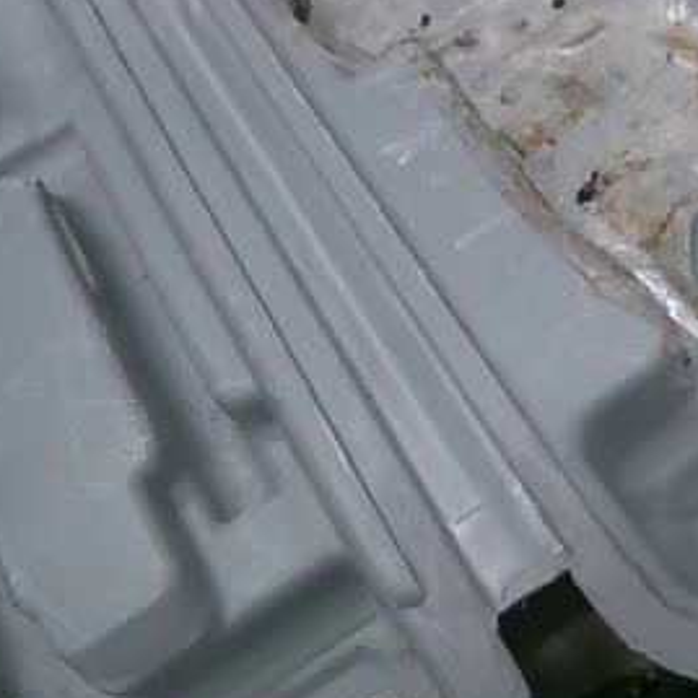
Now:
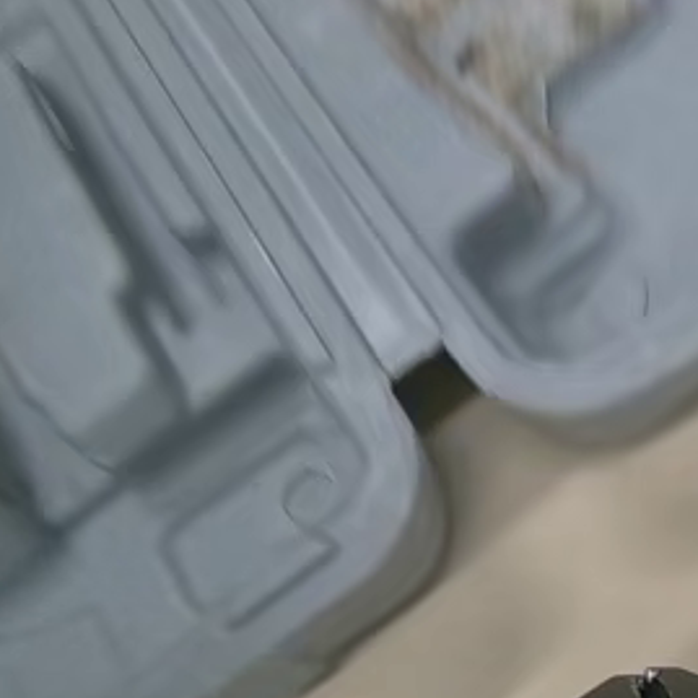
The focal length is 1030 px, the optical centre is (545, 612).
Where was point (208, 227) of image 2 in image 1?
[261, 393]
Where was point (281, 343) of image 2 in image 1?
[347, 546]
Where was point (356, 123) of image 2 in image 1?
[453, 270]
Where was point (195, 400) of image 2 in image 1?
[232, 614]
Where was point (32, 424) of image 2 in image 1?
[23, 628]
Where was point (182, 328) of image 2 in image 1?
[221, 517]
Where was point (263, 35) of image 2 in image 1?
[340, 159]
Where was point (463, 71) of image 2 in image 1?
[586, 208]
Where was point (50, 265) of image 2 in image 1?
[59, 432]
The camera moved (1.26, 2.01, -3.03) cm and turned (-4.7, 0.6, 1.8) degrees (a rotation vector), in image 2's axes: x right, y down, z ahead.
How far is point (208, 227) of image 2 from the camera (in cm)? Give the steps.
In image 1: (261, 393)
Lens distortion: small
Corrected for the turn = (261, 393) rotated by (4.7, -0.6, -1.8) degrees = (235, 312)
Shift in y = 312 - 227 = 85 px
Pixels from centre = 312 - 612 = -300 px
Depth = (focal length * move down - pixels from centre * move ahead) / shift = (1030 * 2.01 - (-300) * (-3.03)) / 85 = (2070.3 - 909) / 85 = 1161.3 / 85 = 13.7 cm
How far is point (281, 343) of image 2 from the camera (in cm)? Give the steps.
In image 1: (347, 546)
Lens distortion: small
Corrected for the turn = (347, 546) rotated by (4.7, -0.6, -1.8) degrees = (331, 467)
Shift in y = 467 - 343 = 124 px
Pixels from centre = 467 - 612 = -145 px
Depth = (focal length * move down - pixels from centre * move ahead) / shift = (1030 * 2.01 - (-145) * (-3.03)) / 124 = (2070.3 - 439.35) / 124 = 1630.95 / 124 = 13.2 cm
